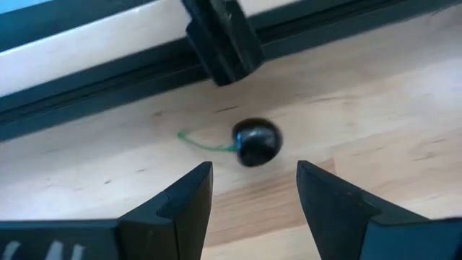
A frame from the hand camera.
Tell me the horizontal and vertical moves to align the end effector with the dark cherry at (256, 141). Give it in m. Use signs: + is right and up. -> (-0.001, 0.011)
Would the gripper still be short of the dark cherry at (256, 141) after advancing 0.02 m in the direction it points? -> no
